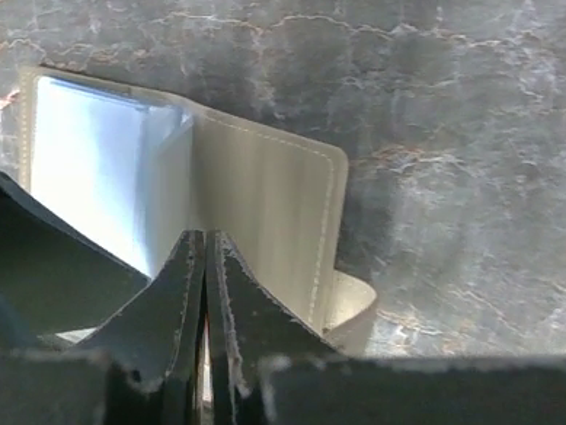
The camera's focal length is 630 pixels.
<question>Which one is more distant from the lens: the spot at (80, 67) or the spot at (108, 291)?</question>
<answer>The spot at (80, 67) is farther.</answer>
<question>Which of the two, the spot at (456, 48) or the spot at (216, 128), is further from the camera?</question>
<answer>It's the spot at (216, 128).</answer>
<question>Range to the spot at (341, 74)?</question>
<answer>Roughly 0.211 metres from the viewpoint.</answer>
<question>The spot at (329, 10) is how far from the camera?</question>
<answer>I'd say 0.207 metres.</answer>
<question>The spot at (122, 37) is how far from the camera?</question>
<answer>0.241 metres, roughly.</answer>
